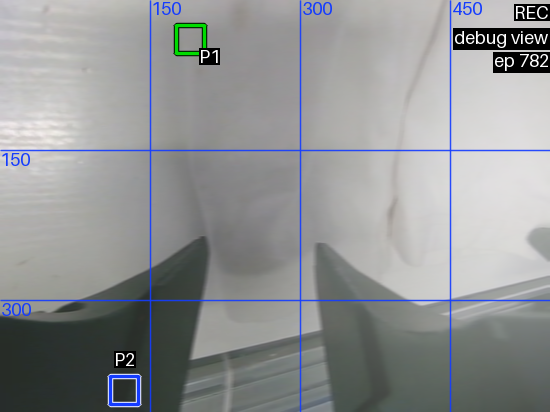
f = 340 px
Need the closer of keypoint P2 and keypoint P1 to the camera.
keypoint P2

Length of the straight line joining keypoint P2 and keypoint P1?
11.6 centimetres

